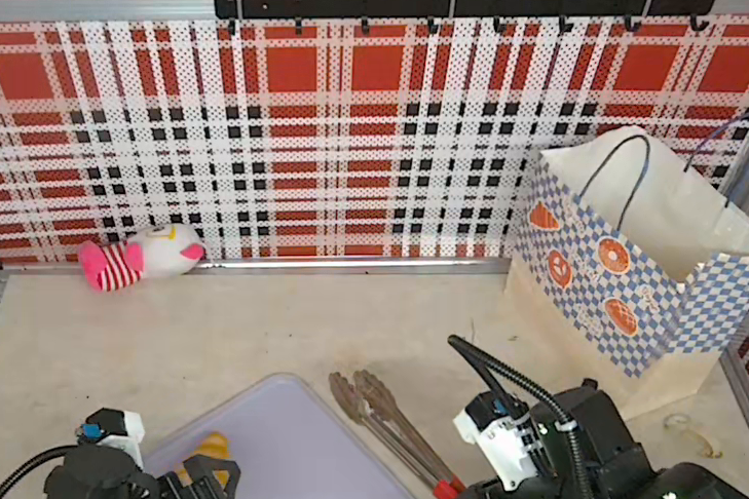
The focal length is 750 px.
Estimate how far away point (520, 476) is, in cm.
69.9
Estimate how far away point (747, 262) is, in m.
0.865
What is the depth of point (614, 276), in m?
0.922
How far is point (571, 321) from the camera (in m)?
1.024
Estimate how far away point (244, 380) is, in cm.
109.2
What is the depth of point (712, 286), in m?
0.908
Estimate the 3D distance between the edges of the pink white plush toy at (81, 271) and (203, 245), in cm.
18.7
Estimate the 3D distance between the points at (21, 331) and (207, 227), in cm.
33.6
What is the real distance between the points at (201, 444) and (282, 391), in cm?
14.2
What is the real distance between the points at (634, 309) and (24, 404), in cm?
82.8
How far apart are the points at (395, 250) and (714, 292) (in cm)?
50.6
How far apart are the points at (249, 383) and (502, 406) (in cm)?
47.5
